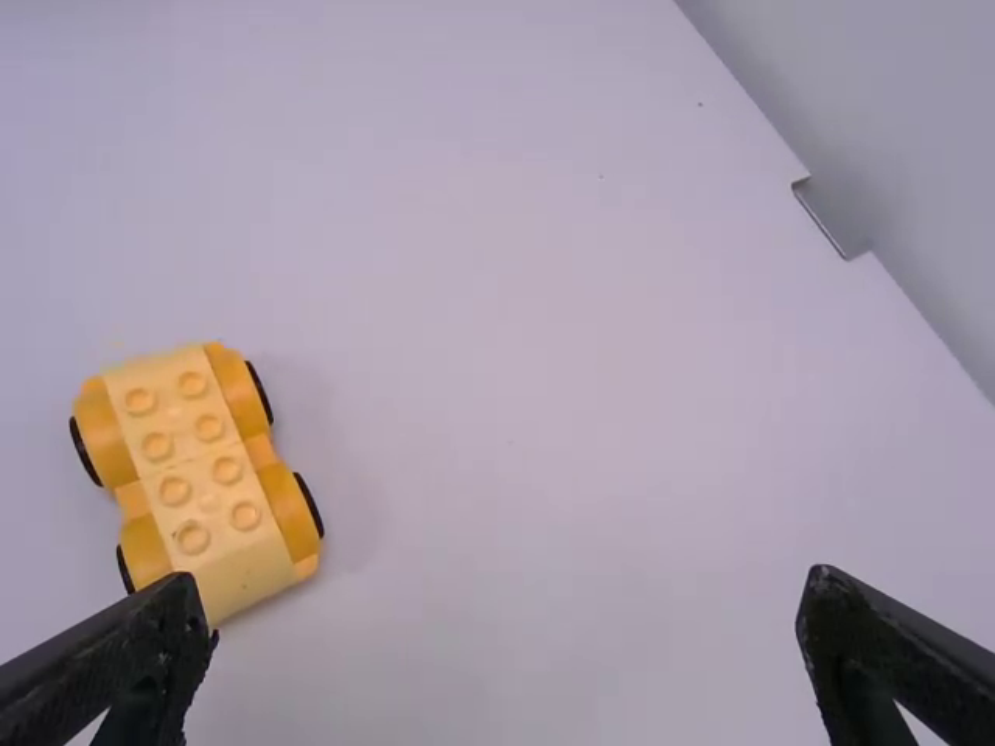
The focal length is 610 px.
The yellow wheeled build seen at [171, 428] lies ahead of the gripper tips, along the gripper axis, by 9 cm.
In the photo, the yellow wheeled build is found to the left of the gripper.
